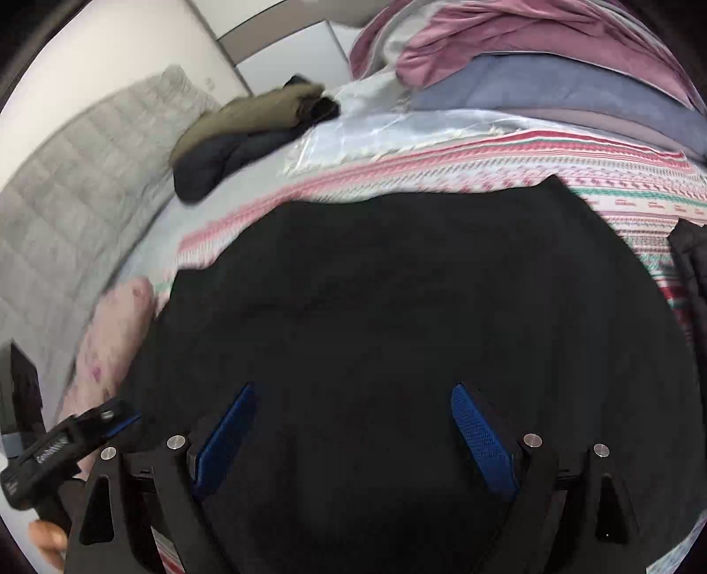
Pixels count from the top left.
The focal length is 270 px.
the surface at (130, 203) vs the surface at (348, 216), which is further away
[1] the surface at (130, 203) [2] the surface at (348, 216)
[1] the surface at (130, 203)
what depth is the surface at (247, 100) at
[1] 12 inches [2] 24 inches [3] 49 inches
[2] 24 inches
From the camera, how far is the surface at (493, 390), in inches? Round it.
6 inches
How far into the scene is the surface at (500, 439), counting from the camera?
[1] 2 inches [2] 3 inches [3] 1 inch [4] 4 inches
[2] 3 inches
